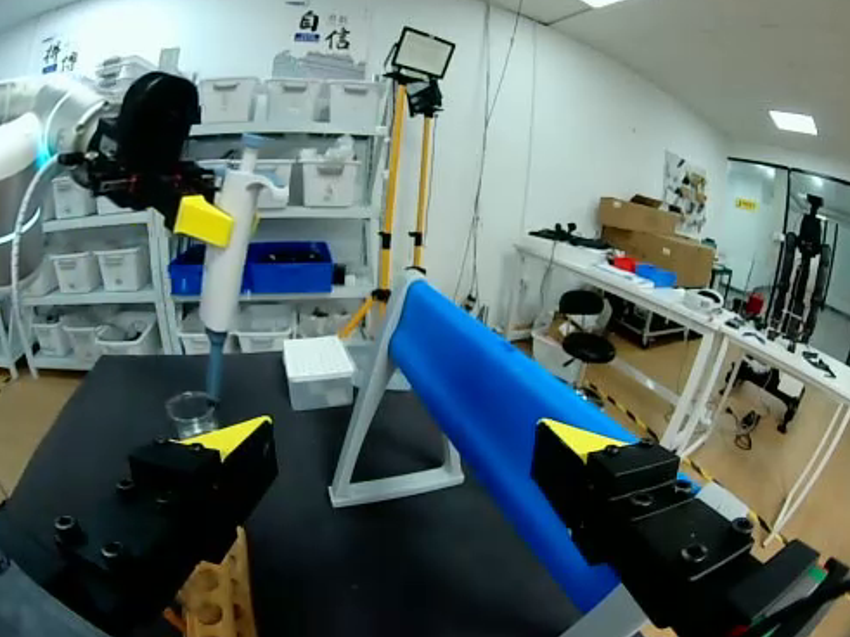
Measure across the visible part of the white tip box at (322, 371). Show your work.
Actual span ≈ 10.7 cm
Edges: (286, 376), (355, 367)
Span in pixels = √((355 - 286)² + (376 - 367)²) = 70 px
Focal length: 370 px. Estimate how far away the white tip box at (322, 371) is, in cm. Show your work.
Distance = focal length × actual span / span in pixels = 370 × 10.7 / 70 = 56.6 cm
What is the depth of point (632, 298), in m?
1.546
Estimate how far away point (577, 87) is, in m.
2.534
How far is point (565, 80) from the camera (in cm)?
248.5
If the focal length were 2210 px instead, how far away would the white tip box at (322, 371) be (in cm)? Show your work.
Distance = focal length × actual span / span in pixels = 2210 × 10.7 / 70 = 337.8 cm
